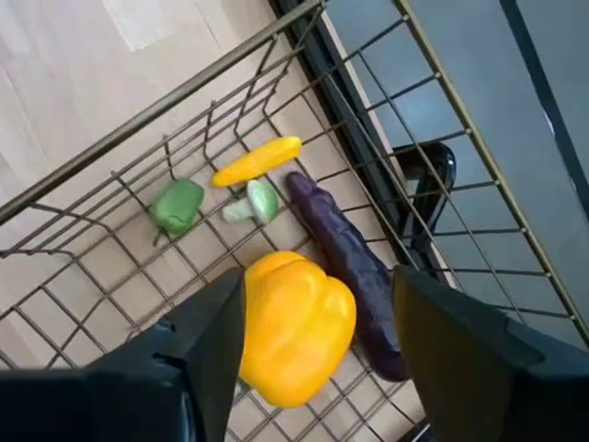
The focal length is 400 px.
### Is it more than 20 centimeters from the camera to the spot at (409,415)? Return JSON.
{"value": true}

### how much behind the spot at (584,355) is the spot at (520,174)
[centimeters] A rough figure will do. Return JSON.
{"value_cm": 141}

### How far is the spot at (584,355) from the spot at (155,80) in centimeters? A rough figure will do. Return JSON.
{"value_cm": 25}

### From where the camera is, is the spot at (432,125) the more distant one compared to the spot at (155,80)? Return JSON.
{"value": true}

